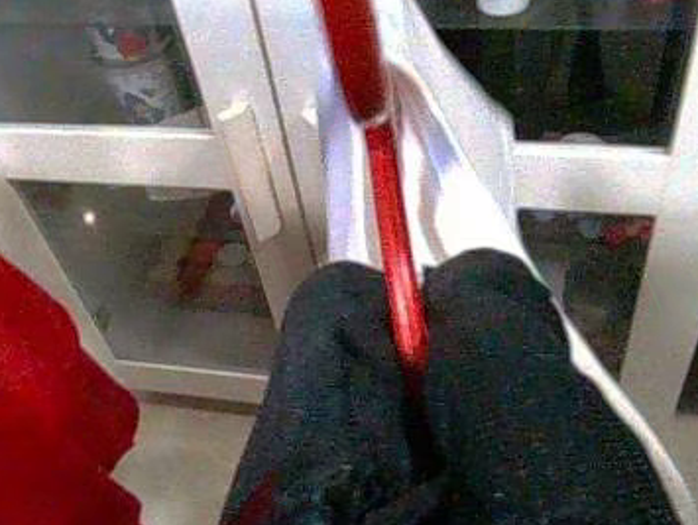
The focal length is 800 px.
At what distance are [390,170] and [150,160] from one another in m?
0.731

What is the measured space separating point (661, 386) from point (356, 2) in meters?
0.797

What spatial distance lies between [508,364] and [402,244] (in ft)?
0.082

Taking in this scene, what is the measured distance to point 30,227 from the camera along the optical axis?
87.7cm

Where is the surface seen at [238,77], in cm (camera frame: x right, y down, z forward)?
(-9.1, -15.3, 65.5)

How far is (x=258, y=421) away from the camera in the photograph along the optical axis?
73 mm

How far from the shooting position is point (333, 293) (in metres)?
0.086

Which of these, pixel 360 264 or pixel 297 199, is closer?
pixel 360 264

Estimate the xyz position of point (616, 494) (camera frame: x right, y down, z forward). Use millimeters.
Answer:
(20, 17, 58)

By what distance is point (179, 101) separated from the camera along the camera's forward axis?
76.0cm

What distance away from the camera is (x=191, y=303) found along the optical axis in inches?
42.73

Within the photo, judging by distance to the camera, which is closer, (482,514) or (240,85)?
(482,514)

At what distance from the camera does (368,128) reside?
3.86 inches

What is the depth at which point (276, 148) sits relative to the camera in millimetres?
704

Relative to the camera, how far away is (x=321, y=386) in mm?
70

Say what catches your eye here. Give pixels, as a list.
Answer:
- red hanger (349,12)

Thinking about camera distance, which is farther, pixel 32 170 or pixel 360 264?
pixel 32 170

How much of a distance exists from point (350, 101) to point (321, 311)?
0.026 meters
